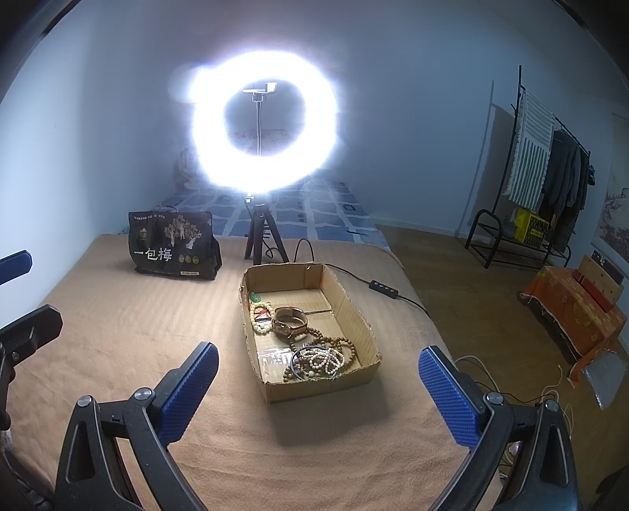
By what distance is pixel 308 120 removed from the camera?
14.07 inches

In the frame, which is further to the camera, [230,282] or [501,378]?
[501,378]

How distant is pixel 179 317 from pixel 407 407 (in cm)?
42.4

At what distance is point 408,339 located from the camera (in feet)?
1.398

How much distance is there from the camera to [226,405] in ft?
0.919

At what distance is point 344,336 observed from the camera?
1.360 ft

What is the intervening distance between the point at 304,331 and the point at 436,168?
1845mm

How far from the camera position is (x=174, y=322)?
388mm

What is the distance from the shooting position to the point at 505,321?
1028 millimetres

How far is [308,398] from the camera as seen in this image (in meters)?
0.310

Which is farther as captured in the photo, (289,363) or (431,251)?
(431,251)

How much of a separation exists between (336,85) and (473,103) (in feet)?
3.807

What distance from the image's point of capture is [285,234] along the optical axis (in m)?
0.779

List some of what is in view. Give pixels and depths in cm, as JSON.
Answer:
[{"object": "tan bed", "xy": [118, 315], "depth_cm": 36.5}, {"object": "cardboard box", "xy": [366, 334], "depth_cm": 36.1}]

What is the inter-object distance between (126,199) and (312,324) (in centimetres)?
87.8

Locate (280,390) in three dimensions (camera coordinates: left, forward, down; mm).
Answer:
(43, 267, 141)

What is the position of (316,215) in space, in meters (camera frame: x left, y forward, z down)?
(0.000, 0.969, -0.238)

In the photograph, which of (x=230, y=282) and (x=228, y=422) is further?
(x=230, y=282)
